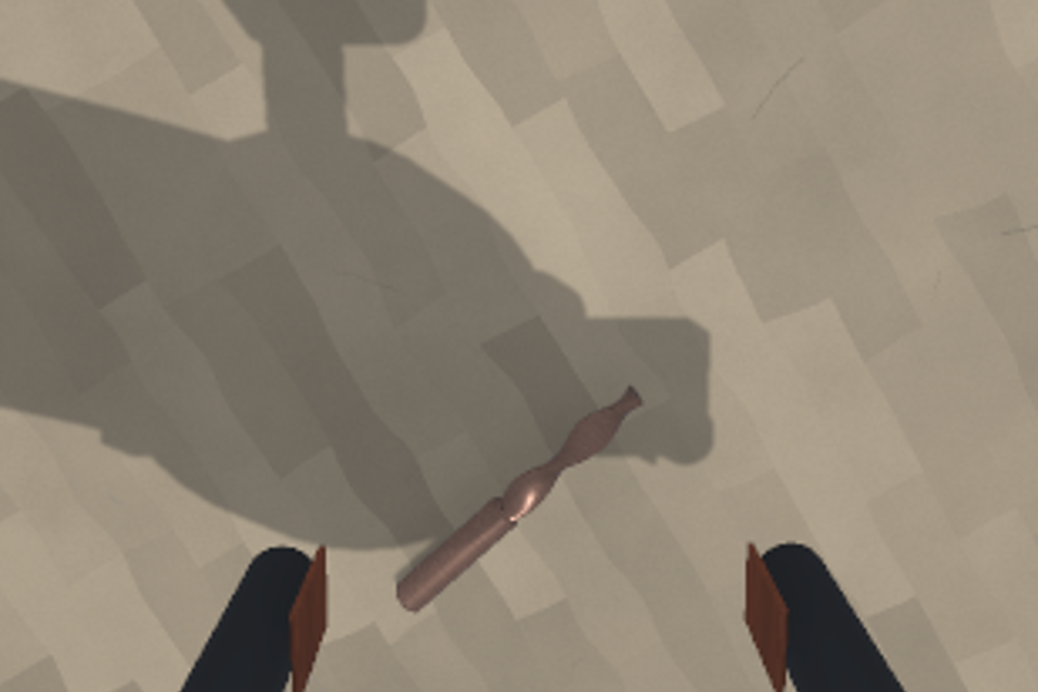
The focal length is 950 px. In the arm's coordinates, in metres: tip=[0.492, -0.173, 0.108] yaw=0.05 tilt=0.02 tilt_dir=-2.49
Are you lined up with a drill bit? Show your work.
Drill bit: at (508, 505)
Spot straight below the gripper: (536, 453)
Offset right in the image ≈ -0.005 m
Offset up in the image ≈ -0.009 m
Image right, in the arm's axes = (cos(yaw), sin(yaw)) = (cos(0.05), sin(0.05)) = (0.999, 0.050)
Image up, in the arm's axes = (-sin(yaw), cos(yaw)) = (-0.050, 0.999)
Move = offset right · image right + offset up · image up = -0.005 · (0.999, 0.050) + (-0.009) · (-0.050, 0.999) = (-0.005, -0.009) m
Target = tip + move = (0.492, -0.173) + (-0.005, -0.009) = (0.487, -0.182) m
Distance to move = √((-0.005)² + (-0.009)²) = 0.010 m
Lined up (within 0.02 m)? 0.010 < 0.02, so yes
